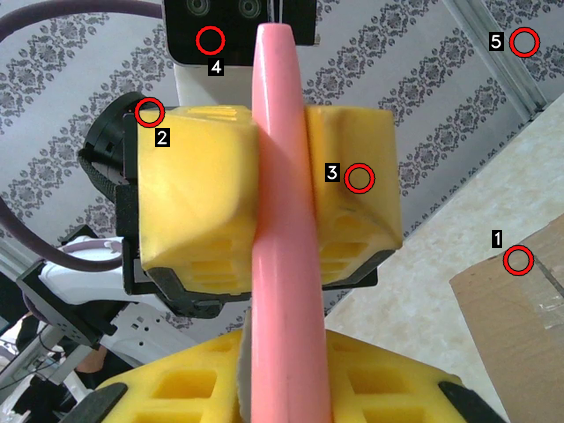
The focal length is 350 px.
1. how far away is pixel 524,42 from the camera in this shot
Depth: 67.9cm.
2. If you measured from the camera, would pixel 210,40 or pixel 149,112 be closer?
Pixel 149,112 is nearer.
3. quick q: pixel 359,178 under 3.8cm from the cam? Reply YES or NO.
NO
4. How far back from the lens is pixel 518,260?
28.3cm from the camera.
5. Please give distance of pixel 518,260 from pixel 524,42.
About 61.8cm apart.
